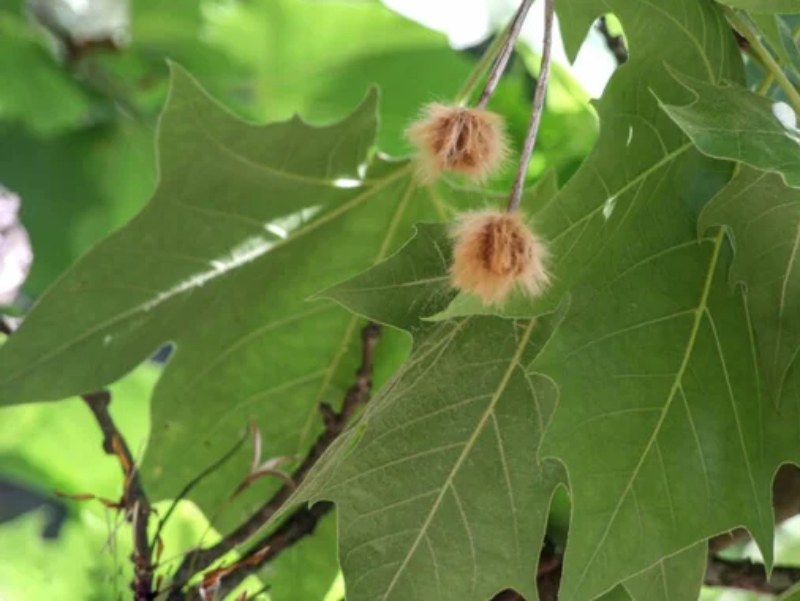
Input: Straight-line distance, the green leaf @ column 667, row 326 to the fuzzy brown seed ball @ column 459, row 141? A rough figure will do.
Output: 10 centimetres
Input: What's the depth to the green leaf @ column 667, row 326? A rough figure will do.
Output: 50 centimetres
